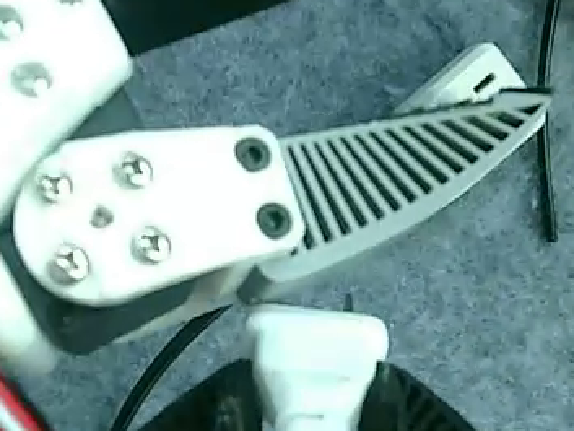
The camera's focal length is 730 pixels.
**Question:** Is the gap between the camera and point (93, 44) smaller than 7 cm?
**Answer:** no

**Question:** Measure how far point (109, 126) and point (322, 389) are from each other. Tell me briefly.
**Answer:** Close to 5.4 cm.

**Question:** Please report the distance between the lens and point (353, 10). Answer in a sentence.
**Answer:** The depth is 22.0 cm.

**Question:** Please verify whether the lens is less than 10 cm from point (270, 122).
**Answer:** no

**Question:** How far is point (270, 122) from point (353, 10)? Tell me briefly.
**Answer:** roughly 4.1 cm

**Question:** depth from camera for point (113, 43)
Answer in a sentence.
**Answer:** It's roughly 11.7 cm from the lens.

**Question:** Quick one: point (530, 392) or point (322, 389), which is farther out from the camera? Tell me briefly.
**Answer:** point (530, 392)

